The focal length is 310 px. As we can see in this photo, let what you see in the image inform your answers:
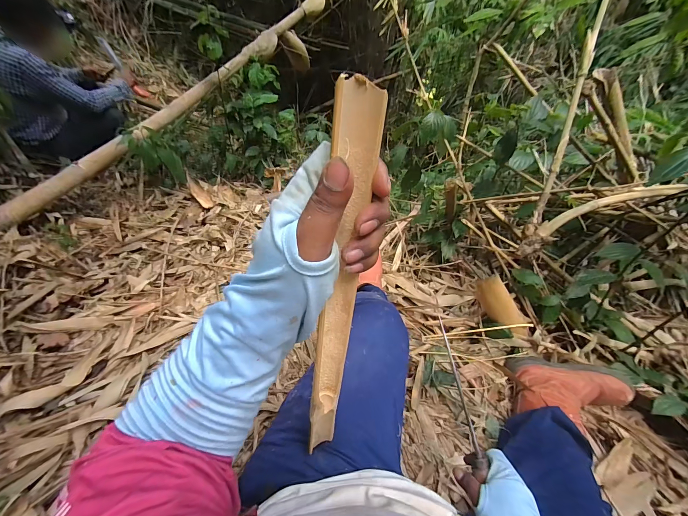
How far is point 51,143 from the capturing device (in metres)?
1.600

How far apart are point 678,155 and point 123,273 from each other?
145.7 cm

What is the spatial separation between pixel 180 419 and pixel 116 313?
85.7 cm

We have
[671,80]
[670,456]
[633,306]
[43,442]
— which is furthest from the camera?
[671,80]

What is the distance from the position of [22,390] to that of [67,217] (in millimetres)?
863

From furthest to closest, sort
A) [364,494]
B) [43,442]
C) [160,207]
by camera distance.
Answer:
[160,207]
[43,442]
[364,494]

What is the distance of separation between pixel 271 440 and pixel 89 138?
2065 mm

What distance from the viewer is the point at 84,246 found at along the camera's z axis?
117.6cm

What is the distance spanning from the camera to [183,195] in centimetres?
157.2

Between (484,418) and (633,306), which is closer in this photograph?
(484,418)

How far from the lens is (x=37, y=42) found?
154.8 cm

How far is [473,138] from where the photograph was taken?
128.2 cm

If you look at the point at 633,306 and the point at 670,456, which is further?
the point at 633,306

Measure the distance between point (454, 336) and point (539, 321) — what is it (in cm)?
26.1

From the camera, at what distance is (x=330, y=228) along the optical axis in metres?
0.186

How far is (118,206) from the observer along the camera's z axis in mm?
1459

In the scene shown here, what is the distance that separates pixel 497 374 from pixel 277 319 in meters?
0.861

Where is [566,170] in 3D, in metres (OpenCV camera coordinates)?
(0.756, -0.298, 1.035)

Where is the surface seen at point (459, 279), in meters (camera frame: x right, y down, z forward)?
(0.424, 0.079, 1.121)

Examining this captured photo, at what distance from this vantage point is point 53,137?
62.62 inches

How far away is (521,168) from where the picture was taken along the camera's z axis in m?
1.136

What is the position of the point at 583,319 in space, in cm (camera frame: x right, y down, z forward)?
(68.7, 17.6, 87.6)
